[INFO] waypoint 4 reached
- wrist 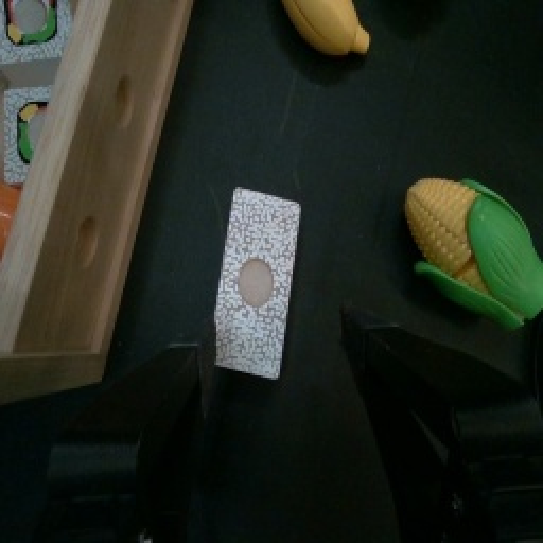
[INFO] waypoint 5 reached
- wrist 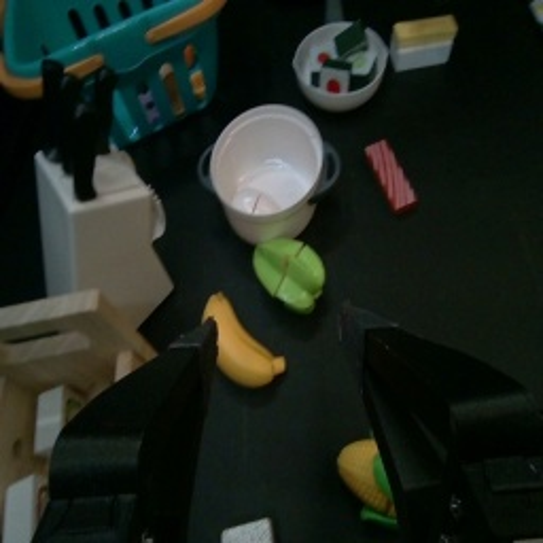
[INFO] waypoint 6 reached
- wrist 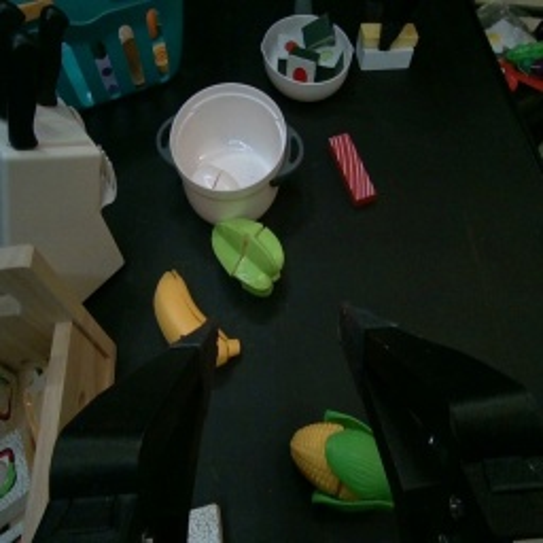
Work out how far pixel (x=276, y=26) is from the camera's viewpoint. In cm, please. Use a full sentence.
Pixel (x=276, y=26) lies at roughly 45.4 centimeters from the camera.
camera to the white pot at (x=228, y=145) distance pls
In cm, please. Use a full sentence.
The z-distance from the camera to the white pot at (x=228, y=145) is 39.1 centimeters.
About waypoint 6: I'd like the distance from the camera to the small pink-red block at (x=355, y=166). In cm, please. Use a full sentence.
The small pink-red block at (x=355, y=166) sits 38.2 centimeters from the camera.
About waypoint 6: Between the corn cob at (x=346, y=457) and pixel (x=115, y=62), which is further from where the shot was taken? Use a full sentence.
Of pixel (x=115, y=62) and the corn cob at (x=346, y=457), the one farther from the camera is pixel (x=115, y=62).
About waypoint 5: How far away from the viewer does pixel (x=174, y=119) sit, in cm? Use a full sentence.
Measured from the camera, pixel (x=174, y=119) is 46.4 centimeters away.
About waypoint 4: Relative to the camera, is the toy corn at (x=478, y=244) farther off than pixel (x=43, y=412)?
no
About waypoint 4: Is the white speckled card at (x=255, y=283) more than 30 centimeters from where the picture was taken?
no
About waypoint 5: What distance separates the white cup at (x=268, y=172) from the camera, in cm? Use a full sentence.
From where the picture was taken, the white cup at (x=268, y=172) is about 40.0 centimeters away.
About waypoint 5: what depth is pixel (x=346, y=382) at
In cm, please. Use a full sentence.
The z-distance from the camera to pixel (x=346, y=382) is 30.9 centimeters.
